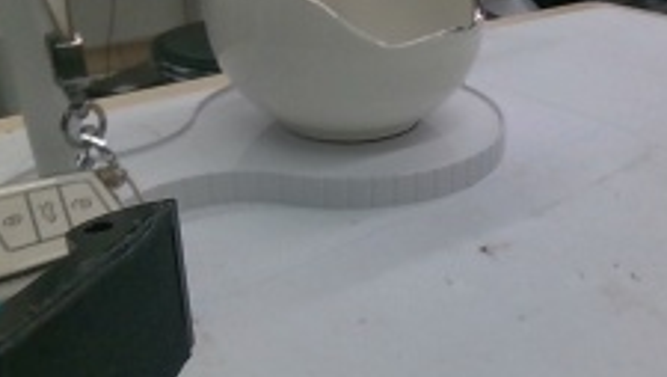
Prompt: Would you say the fob at (25, 227) is behind the surface at (546, 99), depth-wise, from the camera's view? Return a boolean.
Response: False

Prompt: The surface at (321, 66) is how far from the camera?
Response: Around 27.9cm.

Prompt: the depth at the surface at (226, 253)?
Response: Around 25.9cm.

Prompt: Depth to the surface at (490, 138), please.
Response: Around 32.5cm.

Prompt: how much behind the surface at (54, 191) is the surface at (137, 40)
Response: Around 187.0cm.

Prompt: Now find how far the surface at (137, 40) is from the fob at (25, 227).
Response: Around 200.2cm.

Prompt: Estimate depth: the surface at (386, 54).
Response: Around 27.3cm.

